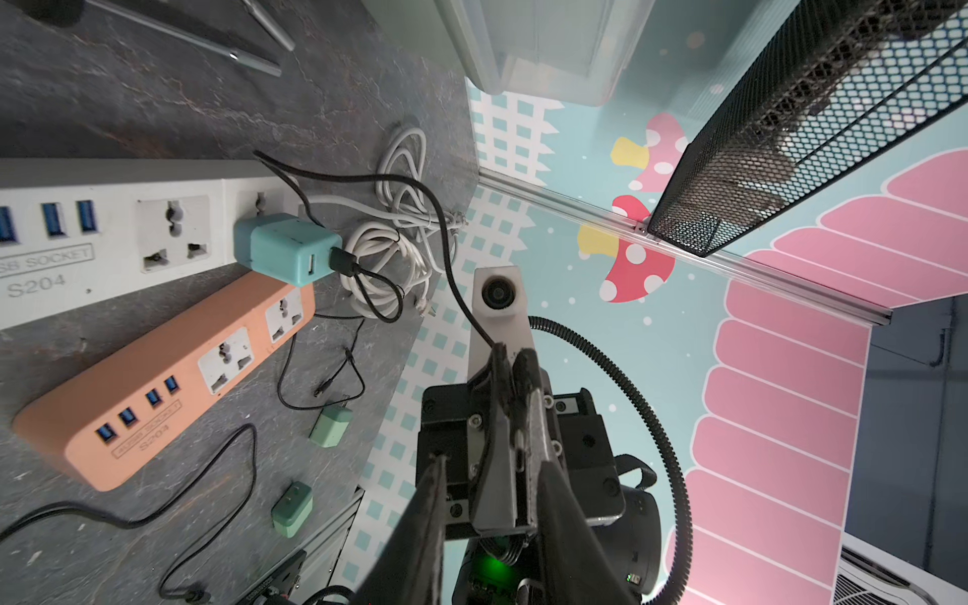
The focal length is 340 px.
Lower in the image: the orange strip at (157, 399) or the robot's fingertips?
The robot's fingertips
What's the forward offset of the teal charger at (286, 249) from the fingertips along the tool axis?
12.0cm
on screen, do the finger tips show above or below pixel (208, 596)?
Above
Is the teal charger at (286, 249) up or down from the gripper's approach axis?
Up
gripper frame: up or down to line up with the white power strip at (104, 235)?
Up
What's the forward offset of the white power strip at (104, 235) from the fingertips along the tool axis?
7.5cm
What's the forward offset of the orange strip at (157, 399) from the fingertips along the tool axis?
8.1cm
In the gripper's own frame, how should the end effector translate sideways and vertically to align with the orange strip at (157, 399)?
Left by 18.5cm and down by 4.6cm
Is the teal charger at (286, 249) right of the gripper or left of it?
Left
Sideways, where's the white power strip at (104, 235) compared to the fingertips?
Left by 16.1cm
